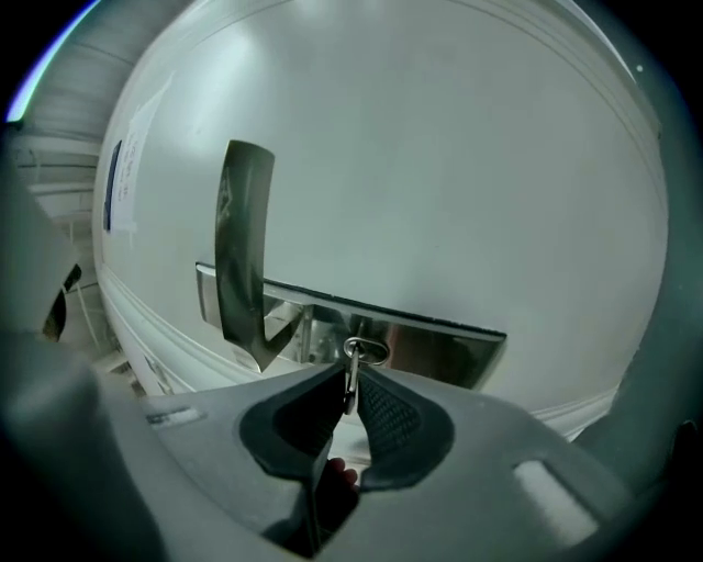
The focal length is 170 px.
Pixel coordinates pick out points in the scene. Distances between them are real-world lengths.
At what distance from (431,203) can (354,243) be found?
0.190 ft

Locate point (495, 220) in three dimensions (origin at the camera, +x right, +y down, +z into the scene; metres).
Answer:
(0.099, -0.042, 0.090)

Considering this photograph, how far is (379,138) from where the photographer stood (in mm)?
91

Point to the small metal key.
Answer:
(352, 370)

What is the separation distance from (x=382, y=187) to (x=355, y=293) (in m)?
0.08

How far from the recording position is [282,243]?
0.12m

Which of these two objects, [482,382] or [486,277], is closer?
[486,277]

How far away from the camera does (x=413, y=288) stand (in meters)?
0.11

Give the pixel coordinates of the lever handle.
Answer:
[243, 263]

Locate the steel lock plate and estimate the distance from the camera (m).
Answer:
[439, 349], 0.114 m

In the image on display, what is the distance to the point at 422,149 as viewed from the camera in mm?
88

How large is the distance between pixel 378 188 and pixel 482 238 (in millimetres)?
79

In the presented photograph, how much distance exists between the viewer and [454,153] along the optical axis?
0.09 m

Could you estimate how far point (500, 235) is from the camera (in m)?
0.09

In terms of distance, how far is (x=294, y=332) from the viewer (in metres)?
0.13

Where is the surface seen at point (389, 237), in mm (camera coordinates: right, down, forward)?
(24, -28, 107)

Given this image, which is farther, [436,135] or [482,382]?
[482,382]

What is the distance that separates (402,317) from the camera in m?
0.12

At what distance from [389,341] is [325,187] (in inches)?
4.74
